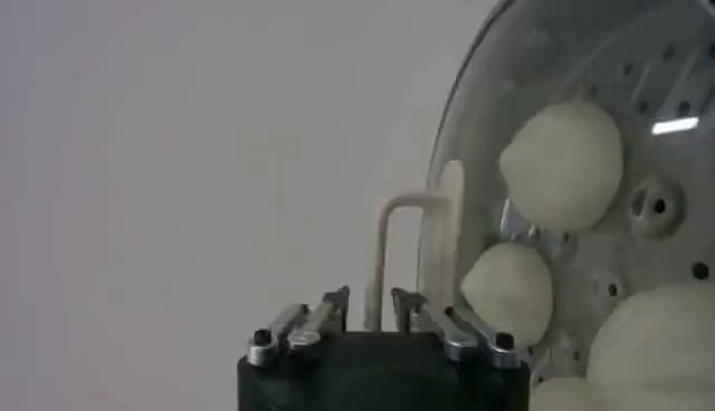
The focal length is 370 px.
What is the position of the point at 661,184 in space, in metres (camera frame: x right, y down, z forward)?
(0.143, -0.010, 0.170)

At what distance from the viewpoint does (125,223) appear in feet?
1.656

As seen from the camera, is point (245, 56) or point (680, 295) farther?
point (245, 56)

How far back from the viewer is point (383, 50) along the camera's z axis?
20.00 inches

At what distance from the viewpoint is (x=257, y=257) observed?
0.515 m

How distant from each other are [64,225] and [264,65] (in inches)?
13.88

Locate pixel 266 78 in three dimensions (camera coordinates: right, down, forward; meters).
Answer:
(-0.121, -0.174, 0.502)

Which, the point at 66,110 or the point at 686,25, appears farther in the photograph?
the point at 66,110

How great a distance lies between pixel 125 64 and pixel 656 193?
1.917 feet

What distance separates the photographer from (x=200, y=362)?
20.33 inches

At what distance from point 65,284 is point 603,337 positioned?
0.619m

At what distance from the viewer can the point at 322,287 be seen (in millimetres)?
523

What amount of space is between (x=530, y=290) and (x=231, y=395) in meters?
0.456

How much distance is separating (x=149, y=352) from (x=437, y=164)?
0.477 metres

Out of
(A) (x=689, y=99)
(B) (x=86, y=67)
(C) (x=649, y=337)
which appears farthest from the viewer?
(B) (x=86, y=67)

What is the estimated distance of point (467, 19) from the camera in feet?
1.675

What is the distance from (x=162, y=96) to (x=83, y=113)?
0.363 ft

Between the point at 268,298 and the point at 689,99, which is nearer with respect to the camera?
the point at 689,99

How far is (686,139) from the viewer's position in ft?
0.528

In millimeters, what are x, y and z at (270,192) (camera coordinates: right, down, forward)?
(-117, -18, 511)

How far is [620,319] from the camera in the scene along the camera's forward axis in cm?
14.5

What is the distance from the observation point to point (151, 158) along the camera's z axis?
501mm

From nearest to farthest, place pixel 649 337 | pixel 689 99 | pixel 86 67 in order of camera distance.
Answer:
pixel 649 337 < pixel 689 99 < pixel 86 67
